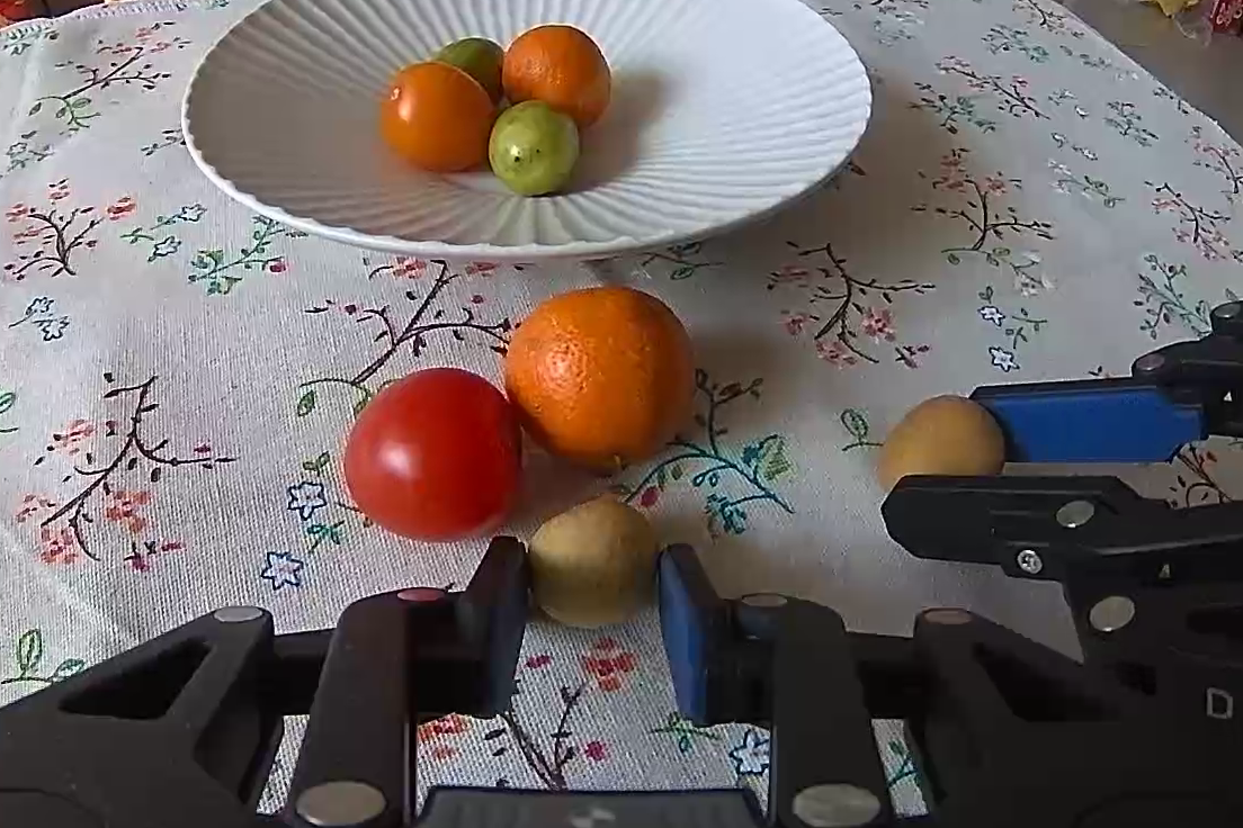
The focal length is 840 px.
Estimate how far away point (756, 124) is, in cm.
24.5
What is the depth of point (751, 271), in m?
0.235
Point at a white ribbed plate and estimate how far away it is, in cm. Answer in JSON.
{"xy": [743, 98], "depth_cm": 26.0}
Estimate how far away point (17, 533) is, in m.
0.160
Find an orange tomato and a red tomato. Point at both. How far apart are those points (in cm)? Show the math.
Orange tomato: at (437, 118), depth ≈ 23.6 cm
Red tomato: at (431, 464), depth ≈ 15.8 cm
Offset in the image plane ≈ 9.3 cm
Depth offset = 23.6 − 15.8 = 7.8 cm
Total distance = √(offset in the image plane² + depth offset²) = √(9.3² + 7.8²) = 12.1 cm
